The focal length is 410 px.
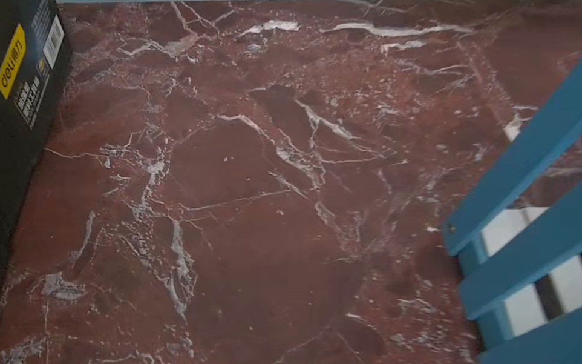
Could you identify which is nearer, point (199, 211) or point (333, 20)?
point (199, 211)

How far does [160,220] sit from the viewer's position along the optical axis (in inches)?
11.12

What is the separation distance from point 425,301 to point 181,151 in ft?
0.641

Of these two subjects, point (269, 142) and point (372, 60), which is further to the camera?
point (372, 60)

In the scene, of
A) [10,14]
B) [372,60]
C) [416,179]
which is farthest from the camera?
[372,60]

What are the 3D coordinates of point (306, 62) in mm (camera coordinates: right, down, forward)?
(10, -99, 379)

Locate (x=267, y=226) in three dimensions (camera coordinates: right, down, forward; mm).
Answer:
(-18, 30, 292)

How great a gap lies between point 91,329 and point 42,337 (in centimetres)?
3.3

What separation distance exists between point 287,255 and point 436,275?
9.4 cm

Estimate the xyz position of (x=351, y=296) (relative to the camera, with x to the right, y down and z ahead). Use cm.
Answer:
(3.5, 6.9, 27.5)

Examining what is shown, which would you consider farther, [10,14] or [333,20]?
[333,20]

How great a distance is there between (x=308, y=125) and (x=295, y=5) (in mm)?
139

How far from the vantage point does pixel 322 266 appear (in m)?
0.282

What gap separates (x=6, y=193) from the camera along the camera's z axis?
0.784 ft

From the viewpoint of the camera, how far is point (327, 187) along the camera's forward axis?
1.032 feet

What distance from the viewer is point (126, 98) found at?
337mm

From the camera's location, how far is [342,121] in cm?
34.9

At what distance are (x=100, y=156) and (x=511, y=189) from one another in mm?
268

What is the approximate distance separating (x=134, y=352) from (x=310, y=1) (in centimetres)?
34.3

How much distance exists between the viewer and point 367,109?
357 mm

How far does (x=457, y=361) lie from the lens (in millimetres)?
264

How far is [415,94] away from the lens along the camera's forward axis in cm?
37.2

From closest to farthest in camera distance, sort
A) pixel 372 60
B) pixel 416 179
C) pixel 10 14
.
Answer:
pixel 10 14, pixel 416 179, pixel 372 60
